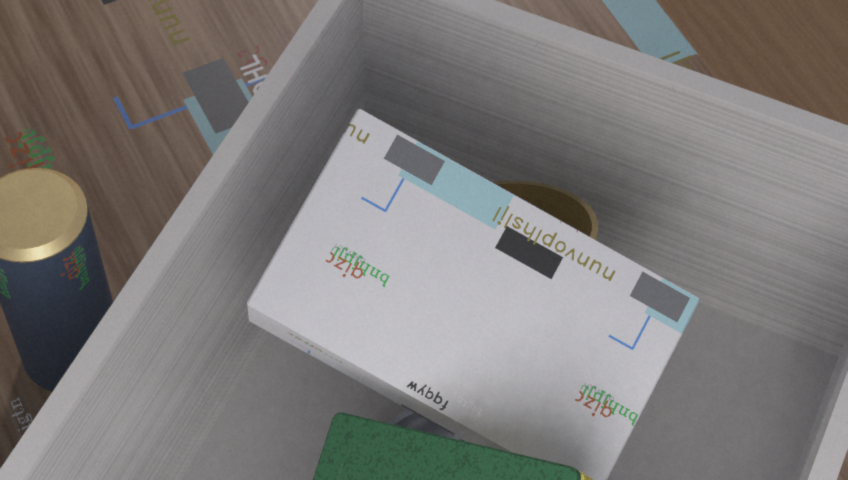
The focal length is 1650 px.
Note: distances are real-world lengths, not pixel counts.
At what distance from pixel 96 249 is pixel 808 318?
36.7cm

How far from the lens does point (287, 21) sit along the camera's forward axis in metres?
1.01

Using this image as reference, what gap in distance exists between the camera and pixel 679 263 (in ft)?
2.87

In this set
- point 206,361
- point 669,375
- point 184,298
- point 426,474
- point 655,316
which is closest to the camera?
point 426,474

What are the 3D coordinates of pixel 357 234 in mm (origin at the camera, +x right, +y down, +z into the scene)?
(-28, -2, 684)

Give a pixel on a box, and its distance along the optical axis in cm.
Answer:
(469, 303), 68.4 cm

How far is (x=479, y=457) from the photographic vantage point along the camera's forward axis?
0.63 m

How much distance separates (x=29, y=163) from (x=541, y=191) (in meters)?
0.31

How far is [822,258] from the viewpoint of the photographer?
2.684 ft

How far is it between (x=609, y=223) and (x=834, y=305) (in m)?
0.12

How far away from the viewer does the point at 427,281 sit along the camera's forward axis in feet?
2.24

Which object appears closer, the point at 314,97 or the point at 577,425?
the point at 577,425

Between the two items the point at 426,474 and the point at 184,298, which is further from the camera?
the point at 184,298

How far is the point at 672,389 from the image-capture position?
0.86 metres

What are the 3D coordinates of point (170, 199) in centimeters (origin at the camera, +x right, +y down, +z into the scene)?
(-14.3, -2.3, 93.2)

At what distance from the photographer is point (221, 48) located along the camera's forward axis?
995 millimetres

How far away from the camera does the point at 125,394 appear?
0.72m

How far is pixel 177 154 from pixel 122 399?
0.863 feet
